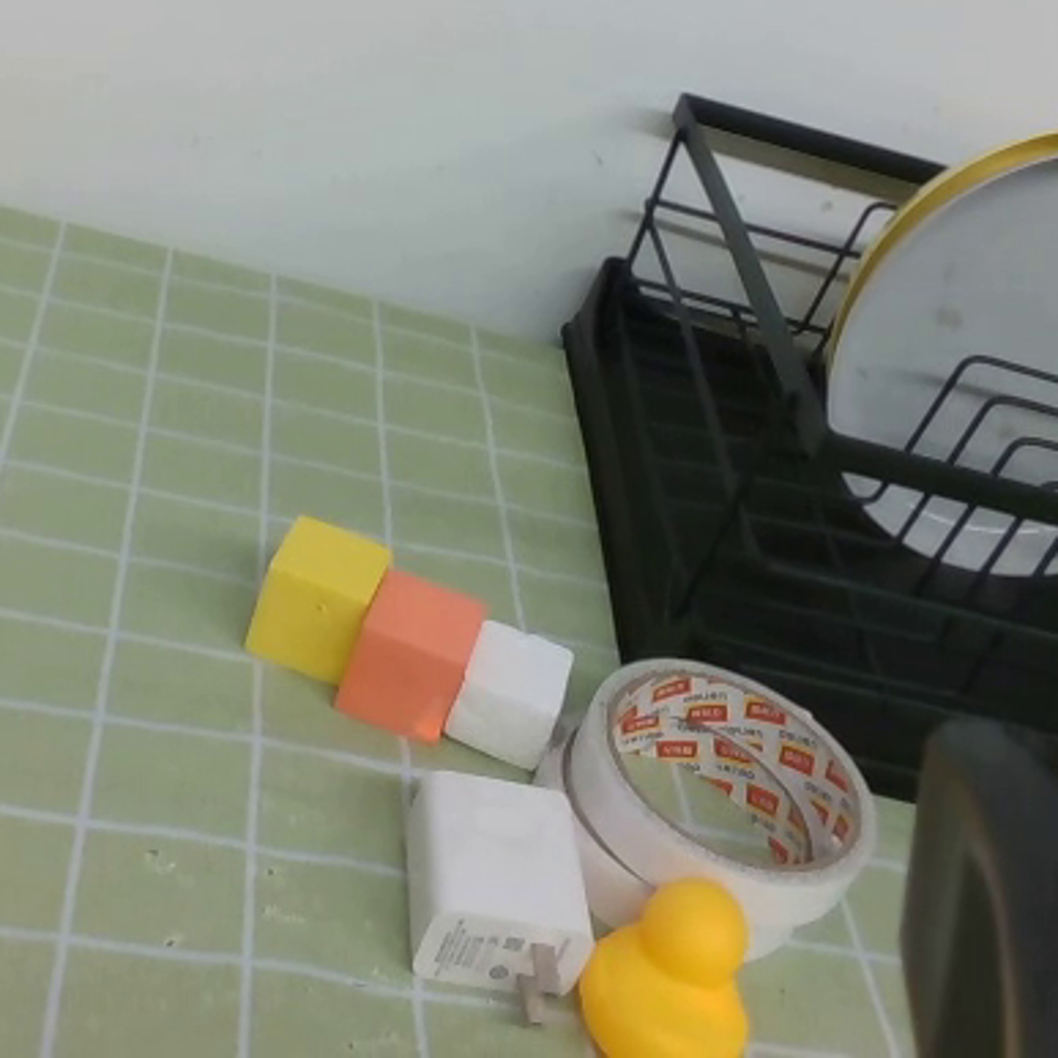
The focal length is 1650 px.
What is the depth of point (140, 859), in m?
0.472
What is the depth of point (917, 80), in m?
0.776
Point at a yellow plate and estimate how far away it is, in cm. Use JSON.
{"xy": [958, 181], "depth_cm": 67.5}
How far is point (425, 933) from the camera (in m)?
0.458
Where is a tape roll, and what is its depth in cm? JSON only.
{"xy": [693, 714], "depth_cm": 56.8}
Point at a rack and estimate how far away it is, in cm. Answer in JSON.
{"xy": [747, 564], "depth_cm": 65.4}
